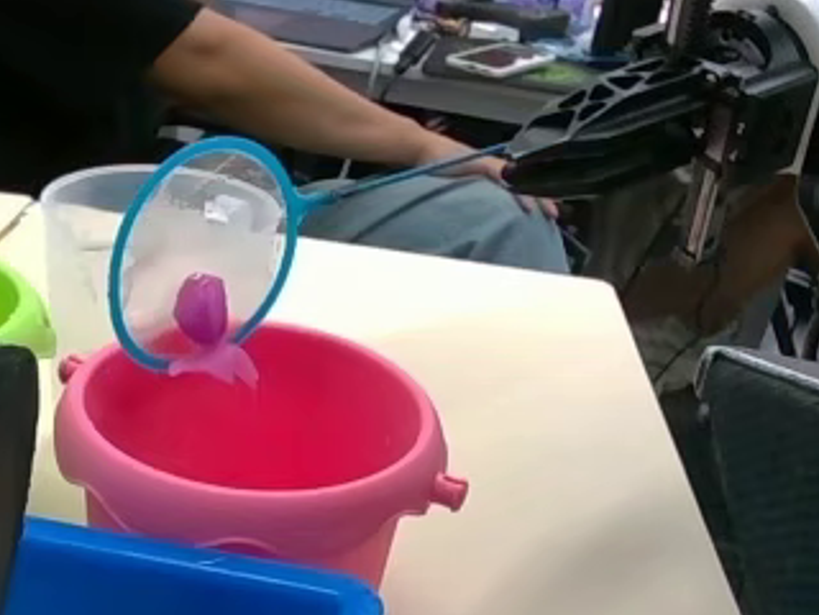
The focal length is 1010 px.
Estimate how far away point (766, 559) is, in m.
0.09
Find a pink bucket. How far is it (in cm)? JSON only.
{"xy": [354, 424], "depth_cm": 34.1}
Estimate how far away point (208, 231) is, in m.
0.32
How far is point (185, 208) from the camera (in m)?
0.32
